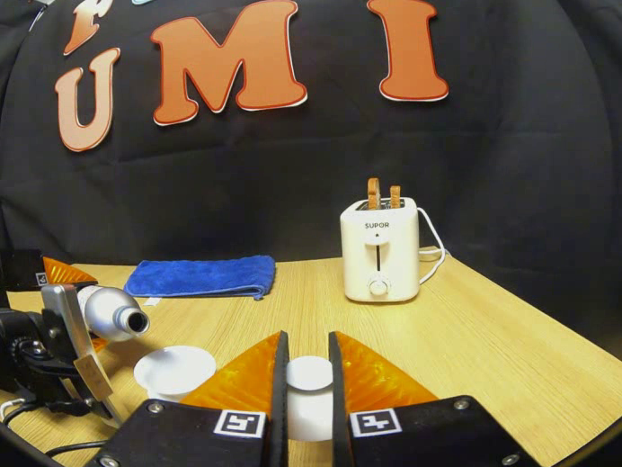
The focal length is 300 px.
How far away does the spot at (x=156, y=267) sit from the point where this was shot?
Approximately 62.6 cm
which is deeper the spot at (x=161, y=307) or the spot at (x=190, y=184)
The spot at (x=190, y=184)
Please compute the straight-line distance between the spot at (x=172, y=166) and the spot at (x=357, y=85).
Approximately 45.2 cm
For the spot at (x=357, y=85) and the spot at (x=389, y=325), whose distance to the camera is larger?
The spot at (x=357, y=85)
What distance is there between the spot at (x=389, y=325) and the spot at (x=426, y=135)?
Approximately 42.5 cm
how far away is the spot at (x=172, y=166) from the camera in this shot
Approximately 58.1 cm
